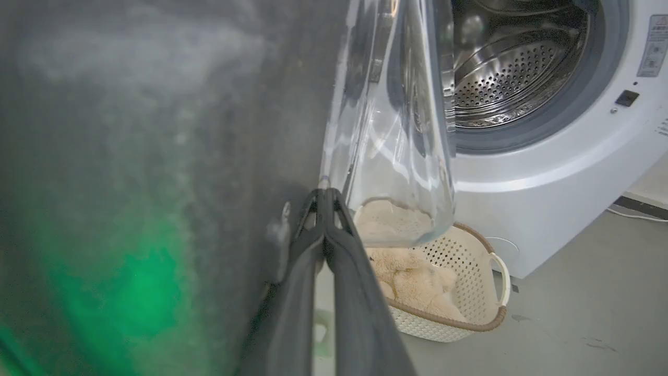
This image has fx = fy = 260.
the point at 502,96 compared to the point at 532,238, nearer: the point at 502,96
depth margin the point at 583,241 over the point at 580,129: 38 centimeters
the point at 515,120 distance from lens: 44 centimeters
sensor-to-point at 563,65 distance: 38 centimeters
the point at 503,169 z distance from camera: 49 centimeters
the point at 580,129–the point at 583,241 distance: 61 centimeters
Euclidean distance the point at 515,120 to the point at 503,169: 10 centimeters
